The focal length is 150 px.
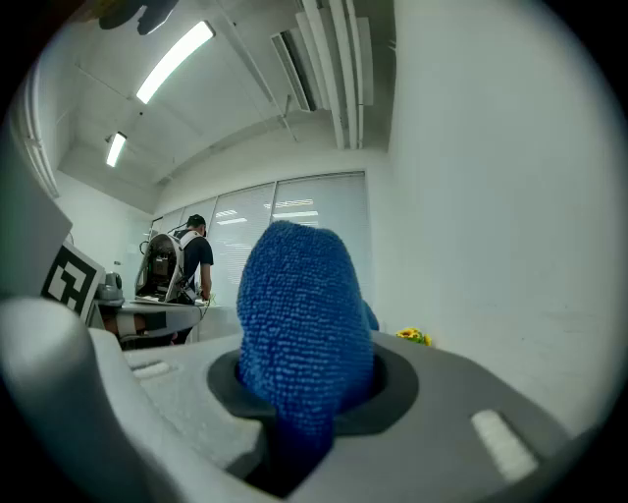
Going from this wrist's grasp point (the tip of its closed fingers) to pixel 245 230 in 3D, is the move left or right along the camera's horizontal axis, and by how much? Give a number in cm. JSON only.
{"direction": "left", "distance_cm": 82.1}

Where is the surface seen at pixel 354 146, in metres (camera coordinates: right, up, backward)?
(0.476, 1.246, -1.526)

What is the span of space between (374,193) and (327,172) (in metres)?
0.576

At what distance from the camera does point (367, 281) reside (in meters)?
1.223

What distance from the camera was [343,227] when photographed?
4.555 feet

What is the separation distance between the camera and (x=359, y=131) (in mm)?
1327

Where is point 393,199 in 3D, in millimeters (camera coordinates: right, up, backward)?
(767, 498, -1297)

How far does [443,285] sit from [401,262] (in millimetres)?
608

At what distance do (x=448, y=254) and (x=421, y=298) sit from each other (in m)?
0.338

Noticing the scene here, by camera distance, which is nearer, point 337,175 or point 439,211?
point 439,211

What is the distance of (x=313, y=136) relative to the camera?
1750 millimetres

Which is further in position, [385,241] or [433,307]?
[385,241]

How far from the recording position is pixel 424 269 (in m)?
0.734

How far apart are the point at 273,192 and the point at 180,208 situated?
87.42 inches

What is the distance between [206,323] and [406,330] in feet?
6.737

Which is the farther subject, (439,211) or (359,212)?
(359,212)

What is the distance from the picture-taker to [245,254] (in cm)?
158.6

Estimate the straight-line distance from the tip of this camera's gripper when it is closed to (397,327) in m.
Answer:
1.271

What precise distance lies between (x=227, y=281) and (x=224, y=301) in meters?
0.231

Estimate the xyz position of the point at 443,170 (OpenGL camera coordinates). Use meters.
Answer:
(0.596, 0.376, -0.511)

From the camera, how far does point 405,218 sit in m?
1.038

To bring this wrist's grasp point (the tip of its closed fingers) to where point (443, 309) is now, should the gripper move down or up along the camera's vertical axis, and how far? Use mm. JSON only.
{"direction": "down", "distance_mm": 208}

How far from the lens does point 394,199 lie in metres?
1.295

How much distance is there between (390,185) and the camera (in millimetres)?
1340

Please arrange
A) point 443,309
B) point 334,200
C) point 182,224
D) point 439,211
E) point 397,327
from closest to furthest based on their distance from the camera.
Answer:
point 443,309 < point 439,211 < point 397,327 < point 334,200 < point 182,224

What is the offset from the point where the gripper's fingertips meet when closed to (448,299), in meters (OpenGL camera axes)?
(0.572, -0.148, -0.376)

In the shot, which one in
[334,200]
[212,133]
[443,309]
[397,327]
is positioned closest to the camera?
[443,309]
